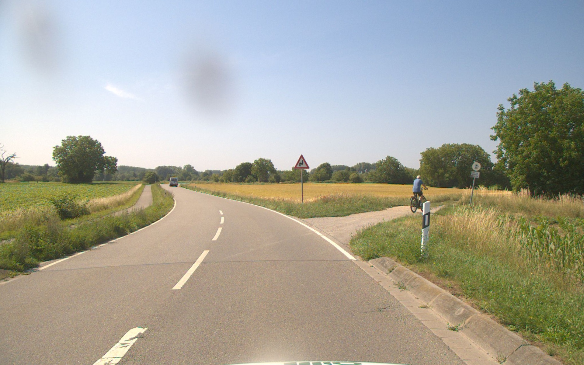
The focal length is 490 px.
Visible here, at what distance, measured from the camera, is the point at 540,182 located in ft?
144

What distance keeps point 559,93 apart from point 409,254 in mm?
42883

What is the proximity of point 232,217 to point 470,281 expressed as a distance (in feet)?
55.2

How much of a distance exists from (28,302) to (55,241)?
16.8 feet

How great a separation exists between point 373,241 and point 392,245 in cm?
104

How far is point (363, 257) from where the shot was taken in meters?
9.99

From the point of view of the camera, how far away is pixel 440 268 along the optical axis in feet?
23.8

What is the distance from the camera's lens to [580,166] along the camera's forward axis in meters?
42.8

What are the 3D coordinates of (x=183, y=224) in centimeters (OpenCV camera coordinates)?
(-456, 172, 1981)

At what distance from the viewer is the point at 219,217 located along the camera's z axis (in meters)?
22.7

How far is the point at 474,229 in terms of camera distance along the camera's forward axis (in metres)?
11.8

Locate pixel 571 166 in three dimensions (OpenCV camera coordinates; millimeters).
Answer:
(24528, -1119, 43781)

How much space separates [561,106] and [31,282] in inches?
1731

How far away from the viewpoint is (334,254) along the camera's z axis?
1039 cm

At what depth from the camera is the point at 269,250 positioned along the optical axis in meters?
11.1

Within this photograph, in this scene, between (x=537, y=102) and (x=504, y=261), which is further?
(x=537, y=102)

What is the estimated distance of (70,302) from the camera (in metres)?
6.52

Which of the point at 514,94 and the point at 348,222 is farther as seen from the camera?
the point at 514,94

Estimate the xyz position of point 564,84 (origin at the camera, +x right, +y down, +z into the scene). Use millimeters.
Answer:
(25001, -8461, 45940)

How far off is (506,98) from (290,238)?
4008 centimetres

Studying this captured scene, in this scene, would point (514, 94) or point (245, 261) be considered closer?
point (245, 261)

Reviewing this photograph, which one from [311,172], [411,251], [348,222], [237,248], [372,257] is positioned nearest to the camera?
[411,251]

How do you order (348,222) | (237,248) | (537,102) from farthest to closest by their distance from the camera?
(537,102), (348,222), (237,248)
